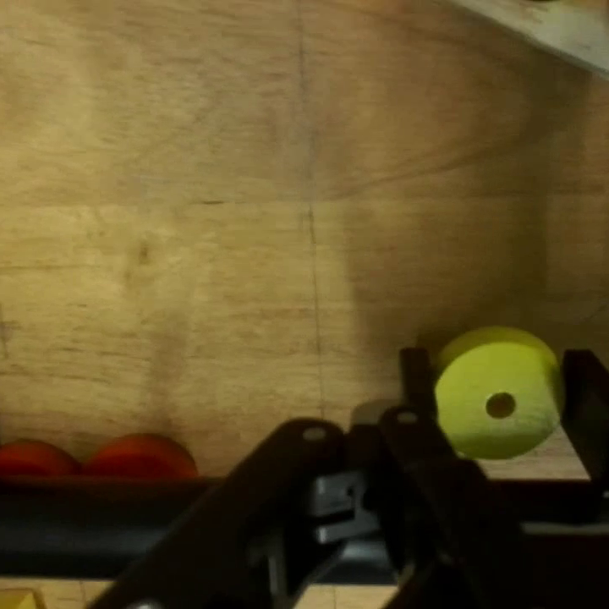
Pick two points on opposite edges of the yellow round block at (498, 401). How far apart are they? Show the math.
True span ≈ 3.6 cm
Edge pixels: (492, 327), (504, 458)
Span in the image = √((504 − 492)² + (458 − 327)²) = 132 px
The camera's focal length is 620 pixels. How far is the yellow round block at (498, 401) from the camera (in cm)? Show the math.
Depth = focal length × true span ÷ span in the image = 620 × 3.6 ÷ 132 = 16.9 cm
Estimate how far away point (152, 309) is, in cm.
18.7
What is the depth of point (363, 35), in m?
0.161
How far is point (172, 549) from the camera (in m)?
0.089
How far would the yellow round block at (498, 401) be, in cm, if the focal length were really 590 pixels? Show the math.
Depth = focal length × true span ÷ span in the image = 590 × 3.6 ÷ 132 = 16.1 cm
